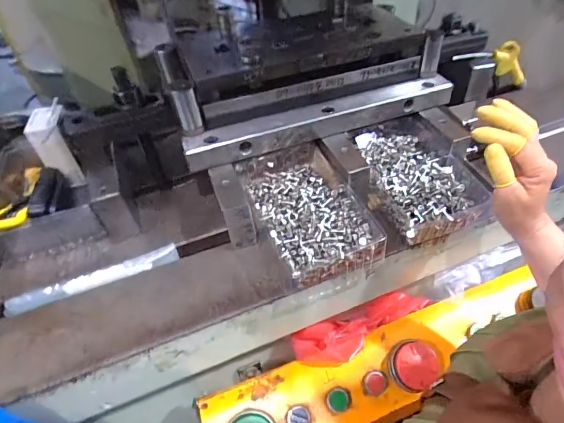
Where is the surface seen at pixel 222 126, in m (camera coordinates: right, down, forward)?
(-0.080, -0.115, 0.516)

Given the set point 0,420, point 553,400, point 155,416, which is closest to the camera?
point 553,400

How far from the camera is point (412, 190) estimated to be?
50.9 cm

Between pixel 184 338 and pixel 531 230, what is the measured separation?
0.408m

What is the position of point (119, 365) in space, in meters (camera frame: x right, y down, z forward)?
(-0.177, 0.168, 0.424)

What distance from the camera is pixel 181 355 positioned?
45.5 cm

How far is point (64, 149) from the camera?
0.578 meters

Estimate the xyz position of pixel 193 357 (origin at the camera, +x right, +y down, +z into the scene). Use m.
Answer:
(-0.108, 0.179, 0.467)

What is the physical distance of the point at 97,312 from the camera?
0.464m

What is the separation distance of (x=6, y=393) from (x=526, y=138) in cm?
58.7

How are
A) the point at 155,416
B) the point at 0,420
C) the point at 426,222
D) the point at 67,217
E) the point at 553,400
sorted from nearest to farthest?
the point at 553,400 < the point at 0,420 < the point at 426,222 < the point at 67,217 < the point at 155,416

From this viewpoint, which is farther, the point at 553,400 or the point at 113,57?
the point at 113,57

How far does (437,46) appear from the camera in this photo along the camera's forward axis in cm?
54.5

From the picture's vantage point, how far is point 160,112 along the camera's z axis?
52.3cm

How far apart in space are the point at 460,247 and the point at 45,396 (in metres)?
0.546

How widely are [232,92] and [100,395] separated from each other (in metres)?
0.399

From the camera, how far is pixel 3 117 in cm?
216.1

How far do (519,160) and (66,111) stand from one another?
0.617 metres

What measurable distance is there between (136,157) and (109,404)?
1.081 ft

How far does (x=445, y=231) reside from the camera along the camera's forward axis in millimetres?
480

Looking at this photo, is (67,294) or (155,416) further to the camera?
(155,416)

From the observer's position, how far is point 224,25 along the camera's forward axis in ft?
1.811

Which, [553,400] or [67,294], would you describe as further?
[67,294]
